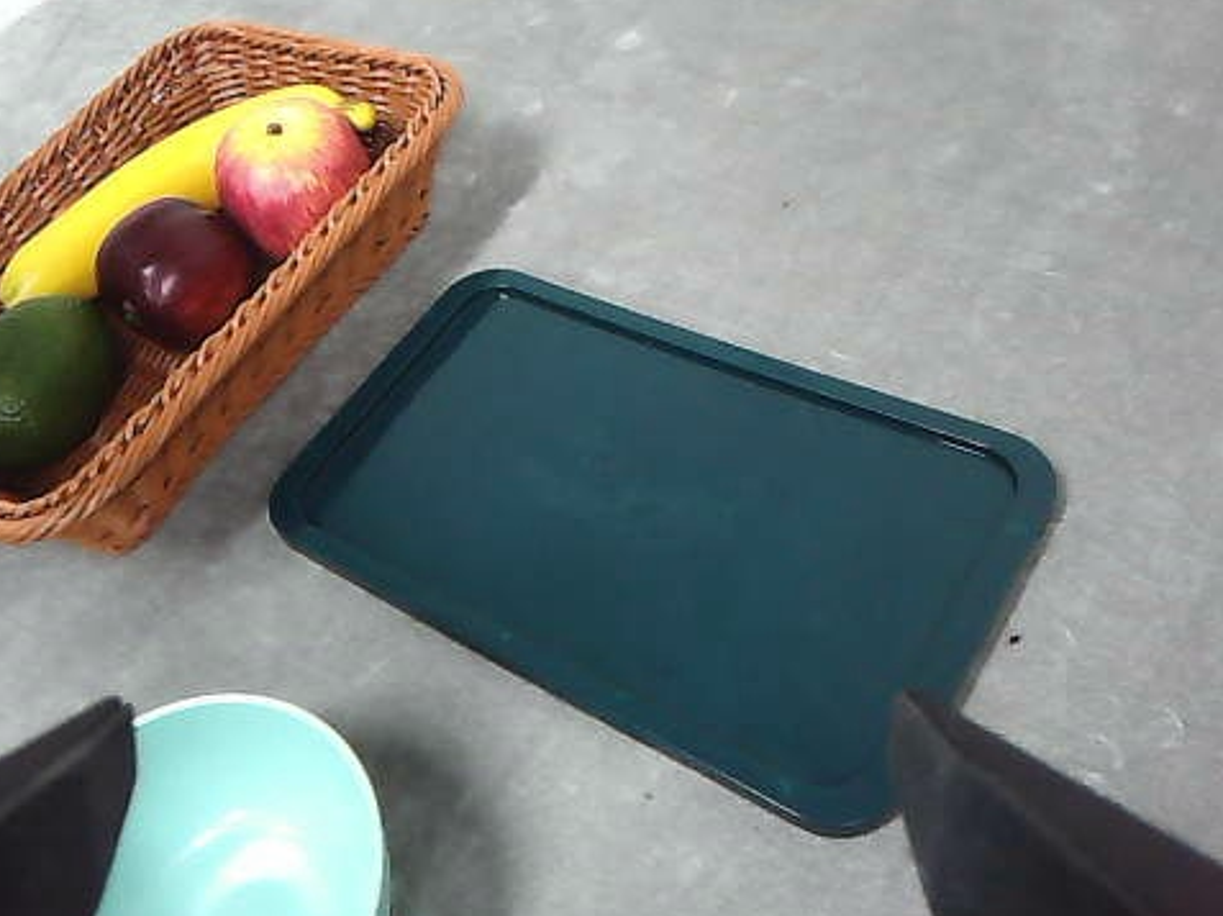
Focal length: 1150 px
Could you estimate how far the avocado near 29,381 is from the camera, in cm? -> 47.5cm
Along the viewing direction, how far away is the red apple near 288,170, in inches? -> 19.6in
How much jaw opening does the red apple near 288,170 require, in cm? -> 7.0cm
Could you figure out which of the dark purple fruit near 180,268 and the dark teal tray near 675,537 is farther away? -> the dark purple fruit
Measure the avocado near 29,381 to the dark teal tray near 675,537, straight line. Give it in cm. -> 27.0cm
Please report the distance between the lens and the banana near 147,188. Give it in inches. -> 21.5in
